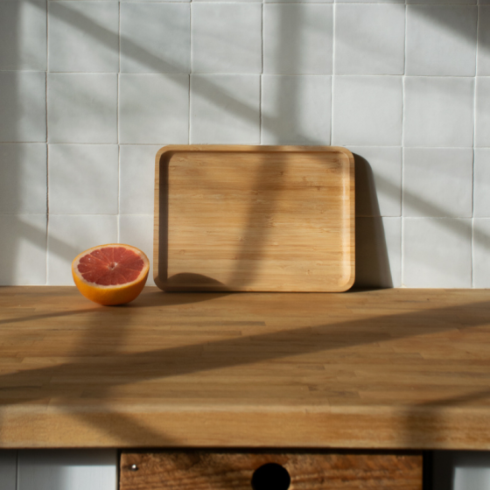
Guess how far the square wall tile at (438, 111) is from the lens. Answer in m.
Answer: Approx. 0.970 m
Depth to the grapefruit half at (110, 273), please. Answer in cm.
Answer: Approx. 87.8 cm
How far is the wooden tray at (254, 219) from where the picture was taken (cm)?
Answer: Approx. 95.2 cm
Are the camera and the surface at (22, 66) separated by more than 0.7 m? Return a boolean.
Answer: True
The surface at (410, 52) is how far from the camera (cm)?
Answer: Approx. 96.5 cm
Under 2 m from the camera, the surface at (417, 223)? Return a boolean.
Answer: True
